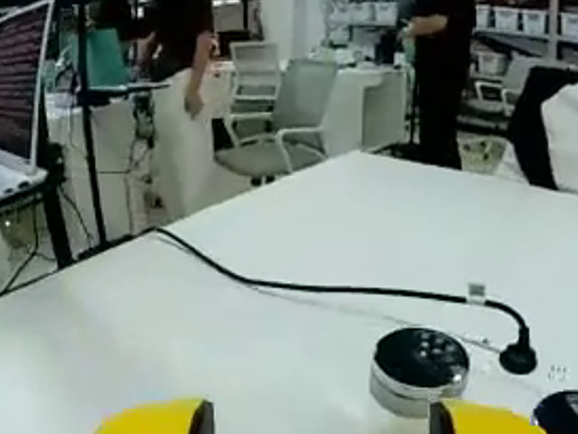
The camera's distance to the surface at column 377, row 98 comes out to 3.83 m.
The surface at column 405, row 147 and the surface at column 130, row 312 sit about 3.87 m from each other.
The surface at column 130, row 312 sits 0.48 m from the camera.
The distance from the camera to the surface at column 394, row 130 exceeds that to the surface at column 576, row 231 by 3.46 m.
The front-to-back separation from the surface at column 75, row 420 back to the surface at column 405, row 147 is 3.73 m.
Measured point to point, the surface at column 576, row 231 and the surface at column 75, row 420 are 0.75 m apart.
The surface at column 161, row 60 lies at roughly 1.91 m from the camera.
